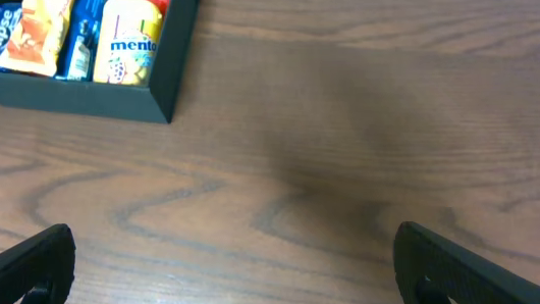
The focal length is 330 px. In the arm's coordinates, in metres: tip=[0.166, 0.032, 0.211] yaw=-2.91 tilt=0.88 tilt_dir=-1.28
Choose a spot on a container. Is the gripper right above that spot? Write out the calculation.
Container: at (60, 98)
Going straight down, the gripper lands at: (247, 275)
Error right in the image ≈ -0.183 m
Error up in the image ≈ 0.159 m
Image right, in the arm's axes = (cos(yaw), sin(yaw)) = (cos(-2.91), sin(-2.91)) = (-0.973, -0.230)
Image up, in the arm's axes = (-sin(yaw), cos(yaw)) = (0.230, -0.973)
Move = error right × image right + error up × image up = -0.183 × (-0.973, -0.230) + 0.159 × (0.230, -0.973) = (0.215, -0.113) m
Target = tip + move = (0.166, 0.032) + (0.215, -0.113) = (0.381, -0.081) m
Distance to move = √(0.215² + (-0.113)²) = 0.243 m
Lined up (within 0.02 m)? 0.243 ≥ 0.02, so no
